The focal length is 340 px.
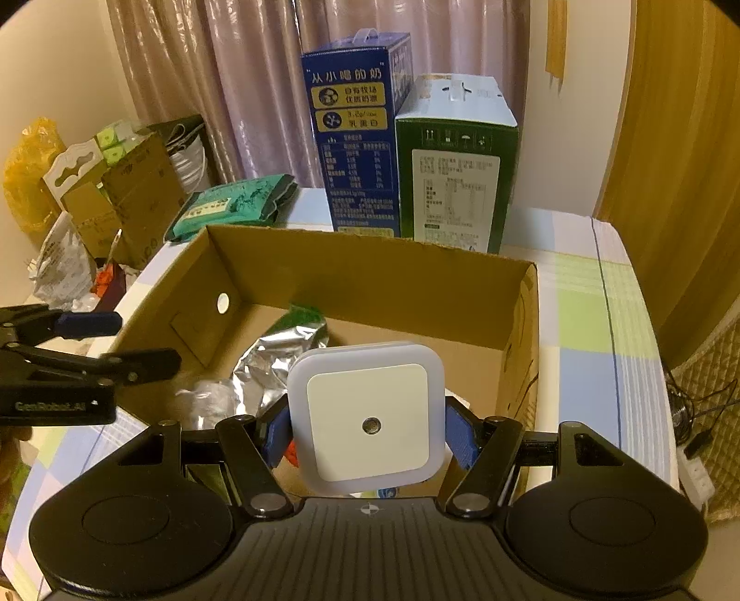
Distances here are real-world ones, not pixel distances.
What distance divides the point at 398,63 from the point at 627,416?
449mm

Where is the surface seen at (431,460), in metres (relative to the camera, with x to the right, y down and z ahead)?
(0.024, 0.049, 0.113)

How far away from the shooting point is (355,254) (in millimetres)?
310

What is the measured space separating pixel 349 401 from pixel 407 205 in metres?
0.317

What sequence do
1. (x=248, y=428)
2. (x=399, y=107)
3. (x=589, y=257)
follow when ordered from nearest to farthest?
(x=248, y=428)
(x=399, y=107)
(x=589, y=257)

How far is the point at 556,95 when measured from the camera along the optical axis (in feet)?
2.043

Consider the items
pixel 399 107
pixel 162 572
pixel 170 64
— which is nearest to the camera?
pixel 162 572

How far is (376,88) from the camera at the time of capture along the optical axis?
0.288 m

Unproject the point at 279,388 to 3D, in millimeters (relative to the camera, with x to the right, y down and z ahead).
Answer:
(-78, 66, 318)

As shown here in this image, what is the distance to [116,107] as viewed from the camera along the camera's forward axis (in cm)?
120.5

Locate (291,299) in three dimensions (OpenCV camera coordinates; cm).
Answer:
(-8.2, -2.1, 39.7)

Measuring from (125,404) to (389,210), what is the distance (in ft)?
1.171

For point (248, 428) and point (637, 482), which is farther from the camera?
point (248, 428)

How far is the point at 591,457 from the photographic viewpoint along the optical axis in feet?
0.236

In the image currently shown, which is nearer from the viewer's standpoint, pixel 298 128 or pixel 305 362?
pixel 305 362

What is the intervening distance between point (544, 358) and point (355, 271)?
0.223 m

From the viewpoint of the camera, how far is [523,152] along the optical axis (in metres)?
1.068

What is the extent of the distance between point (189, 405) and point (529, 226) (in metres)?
0.517

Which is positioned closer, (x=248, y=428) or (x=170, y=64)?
(x=248, y=428)

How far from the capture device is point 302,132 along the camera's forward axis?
4.059 ft

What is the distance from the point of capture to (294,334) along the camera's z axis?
0.343 m

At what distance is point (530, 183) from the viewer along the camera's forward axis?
0.968 metres

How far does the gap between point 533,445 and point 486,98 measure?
402mm
